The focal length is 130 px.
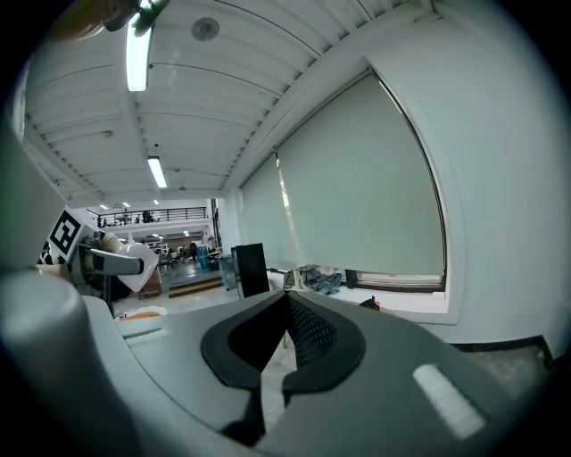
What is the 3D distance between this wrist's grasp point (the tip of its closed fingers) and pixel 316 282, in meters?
1.52

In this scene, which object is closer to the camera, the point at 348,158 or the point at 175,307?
the point at 348,158

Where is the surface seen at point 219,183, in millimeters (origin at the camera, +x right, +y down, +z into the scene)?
(-2024, -1254, 3734)

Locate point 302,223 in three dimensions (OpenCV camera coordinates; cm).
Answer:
(20.9, -1.7, 184.3)

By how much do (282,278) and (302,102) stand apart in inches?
100.84

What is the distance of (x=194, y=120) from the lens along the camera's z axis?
4.771 feet

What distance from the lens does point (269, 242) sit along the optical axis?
2.56m

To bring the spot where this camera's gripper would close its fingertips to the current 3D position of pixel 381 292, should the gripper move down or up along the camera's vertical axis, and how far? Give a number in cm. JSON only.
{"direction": "down", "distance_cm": 61.6}

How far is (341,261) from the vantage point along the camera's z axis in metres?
1.41

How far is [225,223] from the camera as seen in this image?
4.25 meters

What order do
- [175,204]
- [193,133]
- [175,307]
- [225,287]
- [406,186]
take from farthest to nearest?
1. [175,204]
2. [225,287]
3. [175,307]
4. [193,133]
5. [406,186]

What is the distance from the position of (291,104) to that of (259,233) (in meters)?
2.38

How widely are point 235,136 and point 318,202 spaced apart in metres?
1.90

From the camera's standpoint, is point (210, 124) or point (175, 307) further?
point (175, 307)

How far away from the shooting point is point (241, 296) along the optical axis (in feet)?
5.95

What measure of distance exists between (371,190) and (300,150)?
1.12 metres

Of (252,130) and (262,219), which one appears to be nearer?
(252,130)

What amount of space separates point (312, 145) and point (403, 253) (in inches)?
60.86

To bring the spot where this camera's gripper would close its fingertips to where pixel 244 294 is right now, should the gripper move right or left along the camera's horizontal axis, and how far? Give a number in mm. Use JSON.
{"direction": "left", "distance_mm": 580}

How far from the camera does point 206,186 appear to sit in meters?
3.65

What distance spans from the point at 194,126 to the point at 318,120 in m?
1.84

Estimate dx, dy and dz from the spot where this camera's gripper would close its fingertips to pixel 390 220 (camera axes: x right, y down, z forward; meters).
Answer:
(0.883, -0.093, 0.869)

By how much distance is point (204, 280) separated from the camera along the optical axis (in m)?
3.29

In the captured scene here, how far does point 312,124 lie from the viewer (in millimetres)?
1487

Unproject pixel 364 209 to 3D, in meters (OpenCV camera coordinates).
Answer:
(0.727, -0.145, 1.155)

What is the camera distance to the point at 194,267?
15.483ft

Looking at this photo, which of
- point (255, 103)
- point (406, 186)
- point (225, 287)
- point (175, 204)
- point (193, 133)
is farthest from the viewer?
point (175, 204)
